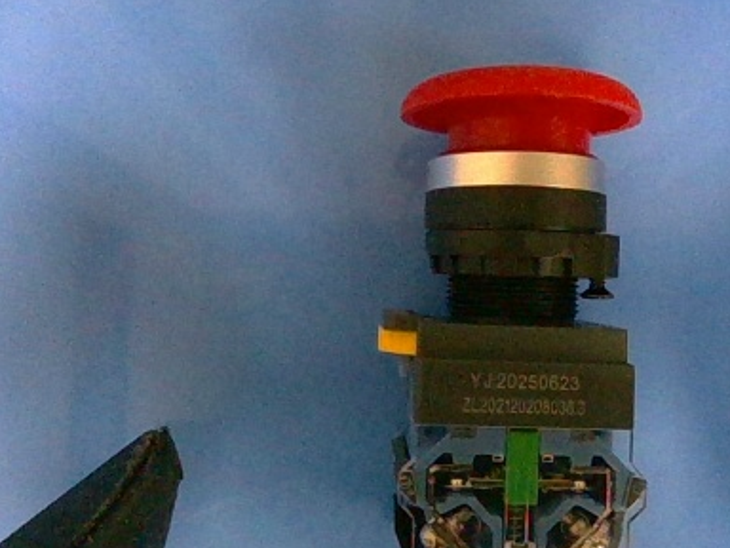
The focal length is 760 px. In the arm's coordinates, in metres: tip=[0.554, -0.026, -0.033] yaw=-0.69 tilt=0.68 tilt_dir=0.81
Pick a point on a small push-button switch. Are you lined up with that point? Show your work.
Small push-button switch: pixel (521, 383)
Spot straight below the gripper: (472, 437)
Error right in the image: about 0.006 m
Error up in the image: about 0.007 m
Image right, in the arm's axes = (cos(yaw), sin(yaw)) = (cos(-0.69), sin(-0.69)) = (0.771, -0.637)
Image up, in the arm's axes = (-sin(yaw), cos(yaw)) = (0.637, 0.771)
Move = error right * image right + error up * image up = 0.006 * (0.771, -0.637) + 0.007 * (0.637, 0.771) = (0.009, 0.002) m
Target = tip + move = (0.554, -0.026) + (0.009, 0.002) = (0.563, -0.024) m
Distance to move = sqrt(0.009^2 + 0.002^2) = 0.009 m
Lined up (within 0.02 m)? 0.009 < 0.02, so yes
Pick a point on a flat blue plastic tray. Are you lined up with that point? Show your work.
Flat blue plastic tray: pixel (86, 231)
Spot straight below the gripper: (472, 437)
Error right in the image: about -0.065 m
Error up in the image: about 0.033 m
Image right, in the arm's axes = (cos(yaw), sin(yaw)) = (cos(-0.69), sin(-0.69)) = (0.771, -0.637)
Image up, in the arm's axes = (-sin(yaw), cos(yaw)) = (0.637, 0.771)
Move = error right * image right + error up * image up = -0.065 * (0.771, -0.637) + 0.033 * (0.637, 0.771) = (-0.029, 0.067) m
Target = tip + move = (0.554, -0.026) + (-0.029, 0.067) = (0.525, 0.041) m
Distance to move = sqrt((-0.029)^2 + 0.067^2) = 0.073 m
Lined up (within 0.02 m)? 0.073 >= 0.02, so no
